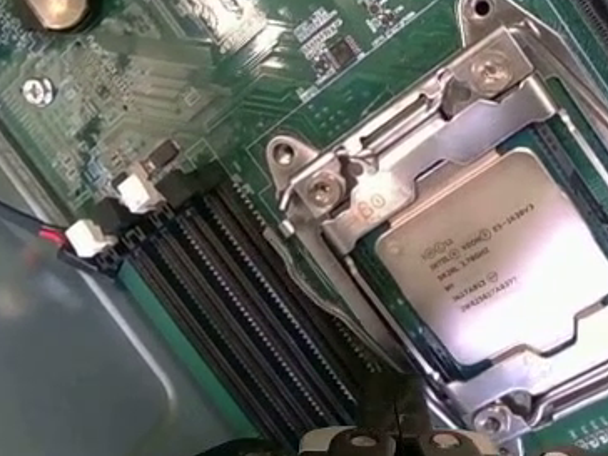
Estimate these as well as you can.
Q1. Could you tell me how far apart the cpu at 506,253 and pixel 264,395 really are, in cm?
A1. 7.9 centimeters

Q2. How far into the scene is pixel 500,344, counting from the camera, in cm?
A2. 15.2 centimeters

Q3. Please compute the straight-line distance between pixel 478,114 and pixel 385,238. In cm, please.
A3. 3.5 centimeters

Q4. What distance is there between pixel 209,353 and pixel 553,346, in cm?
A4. 9.0 centimeters

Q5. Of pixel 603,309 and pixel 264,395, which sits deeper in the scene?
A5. pixel 264,395

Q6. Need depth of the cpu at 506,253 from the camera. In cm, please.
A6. 14.5 centimeters

